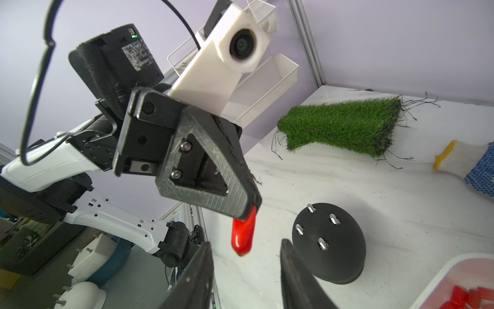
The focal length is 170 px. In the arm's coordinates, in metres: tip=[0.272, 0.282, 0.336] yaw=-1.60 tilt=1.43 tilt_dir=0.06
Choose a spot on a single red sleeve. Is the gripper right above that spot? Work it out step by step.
Single red sleeve: pixel (243, 235)
Where the gripper would land: (245, 249)
Gap right in the picture ~ 0.006 m
Gap up in the picture ~ 0.001 m
Picture right, in the arm's axes = (cos(yaw), sin(yaw)) = (cos(-1.60), sin(-1.60)) = (-0.029, -1.000)
Picture up, in the arm's axes = (-sin(yaw), cos(yaw)) = (1.000, -0.029)
Move = gap right * picture right + gap up * picture up = 0.006 * (-0.029, -1.000) + 0.001 * (1.000, -0.029) = (0.001, -0.006) m
Goal = tip + move = (0.272, 0.282) + (0.001, -0.006) = (0.273, 0.276) m
Distance to move = sqrt(0.001**2 + (-0.006)**2) = 0.006 m
Lined up (within 0.02 m)? 0.006 < 0.02, so yes
